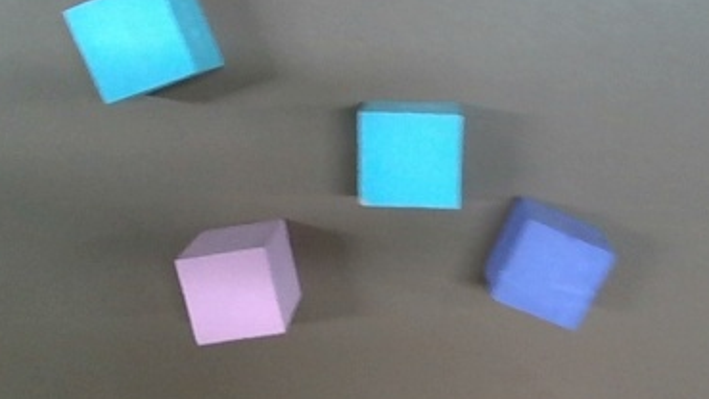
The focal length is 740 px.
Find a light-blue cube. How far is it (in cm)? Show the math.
Location: (144, 37)
Endpoints: (85, 60), (204, 14)
Apparent size = sqrt((204 - 85)^2 + (60 - 14)^2) = 128 px
True size ≈ 7.8 cm
Depth = focal length * true size / apparent size = 740 * 7.8 / 128 = 45.1 cm
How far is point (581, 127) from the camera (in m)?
0.498
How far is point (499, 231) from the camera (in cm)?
52.0
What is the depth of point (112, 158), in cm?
51.2
